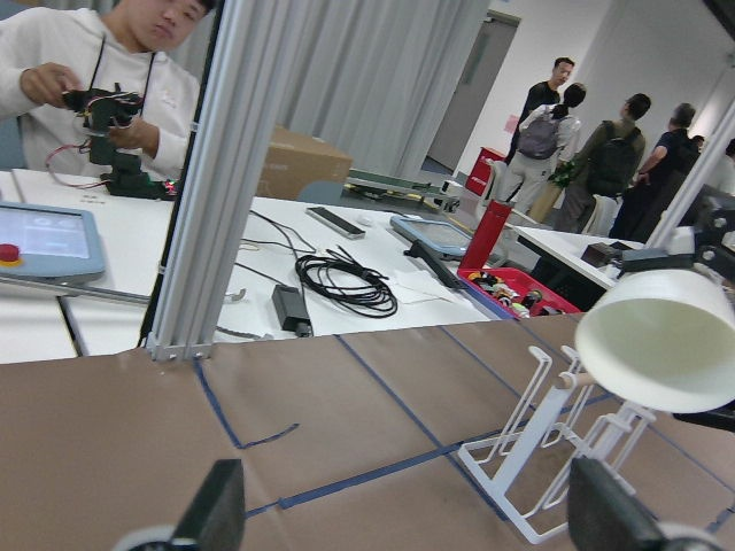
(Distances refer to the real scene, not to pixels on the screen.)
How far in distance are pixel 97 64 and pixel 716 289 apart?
4.690 feet

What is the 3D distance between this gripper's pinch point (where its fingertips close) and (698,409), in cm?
28.1

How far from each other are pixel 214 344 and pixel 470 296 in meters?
0.804

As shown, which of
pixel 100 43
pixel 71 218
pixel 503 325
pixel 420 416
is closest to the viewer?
pixel 420 416

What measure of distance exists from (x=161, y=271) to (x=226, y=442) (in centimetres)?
19.2

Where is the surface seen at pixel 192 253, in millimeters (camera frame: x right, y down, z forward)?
(-179, -25, 535)

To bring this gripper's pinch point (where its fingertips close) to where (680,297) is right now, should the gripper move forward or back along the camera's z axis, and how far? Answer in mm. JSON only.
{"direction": "forward", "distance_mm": 187}

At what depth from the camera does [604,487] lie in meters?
0.127

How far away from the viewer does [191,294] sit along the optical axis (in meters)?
0.563

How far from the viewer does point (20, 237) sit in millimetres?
784

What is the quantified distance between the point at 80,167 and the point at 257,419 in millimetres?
868

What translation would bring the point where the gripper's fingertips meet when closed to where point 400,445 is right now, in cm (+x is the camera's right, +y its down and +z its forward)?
(2.3, 14.2, 47.1)

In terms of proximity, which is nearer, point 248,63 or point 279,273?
point 248,63

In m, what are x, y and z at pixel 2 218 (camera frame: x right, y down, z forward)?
(-0.560, -0.090, 0.809)

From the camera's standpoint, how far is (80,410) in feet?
1.640

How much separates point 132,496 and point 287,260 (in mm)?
729

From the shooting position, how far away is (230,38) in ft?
1.471

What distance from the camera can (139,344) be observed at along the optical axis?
0.613m

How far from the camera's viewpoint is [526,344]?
1.026 m

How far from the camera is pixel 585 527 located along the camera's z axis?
135 millimetres

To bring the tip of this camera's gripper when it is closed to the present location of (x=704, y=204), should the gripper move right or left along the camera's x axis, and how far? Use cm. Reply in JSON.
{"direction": "right", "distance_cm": 20.5}

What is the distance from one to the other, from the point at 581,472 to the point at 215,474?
9.4cm

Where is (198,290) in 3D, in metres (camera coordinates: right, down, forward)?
(-0.183, 0.014, 0.566)

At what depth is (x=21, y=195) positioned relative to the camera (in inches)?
37.77

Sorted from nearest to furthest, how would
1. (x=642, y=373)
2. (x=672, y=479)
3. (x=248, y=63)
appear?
(x=642, y=373) < (x=248, y=63) < (x=672, y=479)

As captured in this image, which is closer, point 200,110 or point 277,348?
point 200,110

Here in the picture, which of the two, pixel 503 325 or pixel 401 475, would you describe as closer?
pixel 401 475
